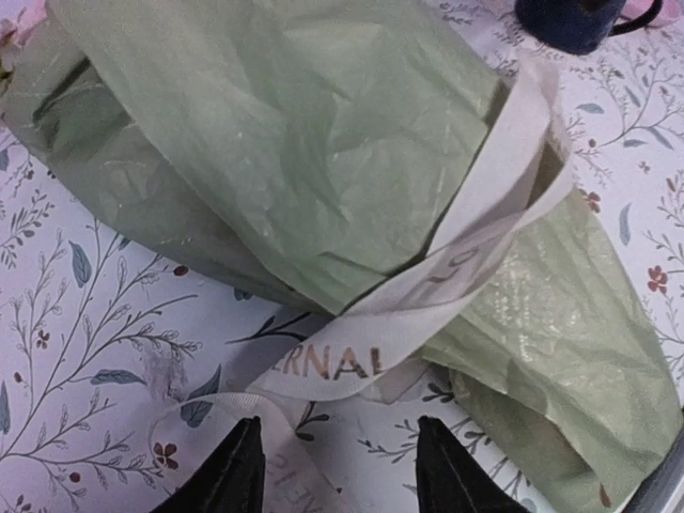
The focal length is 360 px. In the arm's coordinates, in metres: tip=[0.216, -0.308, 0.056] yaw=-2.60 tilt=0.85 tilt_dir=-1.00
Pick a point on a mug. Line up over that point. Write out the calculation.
Mug: at (571, 26)
Where the gripper would land: (344, 423)
Gap right in the picture ≈ 0.173 m
Gap up in the picture ≈ 0.243 m
Picture right, in the arm's axes = (cos(yaw), sin(yaw)) = (cos(-2.60), sin(-2.60)) = (-0.857, -0.516)
Picture up, in the arm's axes = (-sin(yaw), cos(yaw)) = (0.516, -0.857)
Move = gap right × picture right + gap up × picture up = 0.173 × (-0.857, -0.516) + 0.243 × (0.516, -0.857) = (-0.023, -0.298) m
New position = tip + move = (0.216, -0.308) + (-0.023, -0.298) = (0.193, -0.606) m
Length of the move = √((-0.023)² + (-0.298)²) = 0.299 m
Lined up to begin with (within 0.02 m)? 0.299 ≥ 0.02, so no
